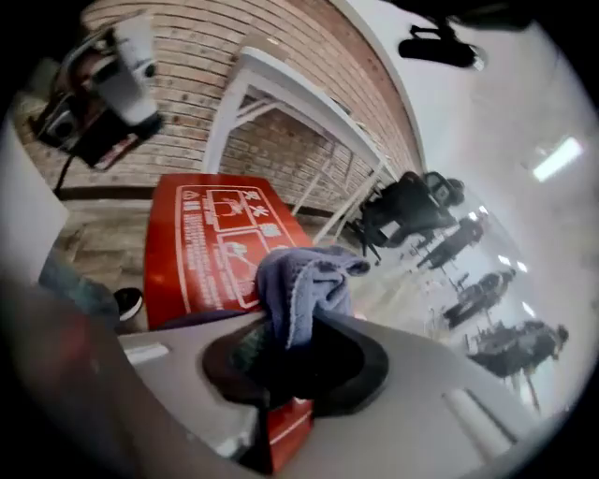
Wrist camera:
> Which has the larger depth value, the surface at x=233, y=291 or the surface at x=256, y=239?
The surface at x=256, y=239
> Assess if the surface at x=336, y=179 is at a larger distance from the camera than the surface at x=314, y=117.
Yes
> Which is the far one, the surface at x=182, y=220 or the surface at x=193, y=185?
The surface at x=193, y=185
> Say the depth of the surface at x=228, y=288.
10.8 cm
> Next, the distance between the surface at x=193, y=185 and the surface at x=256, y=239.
12.9 cm
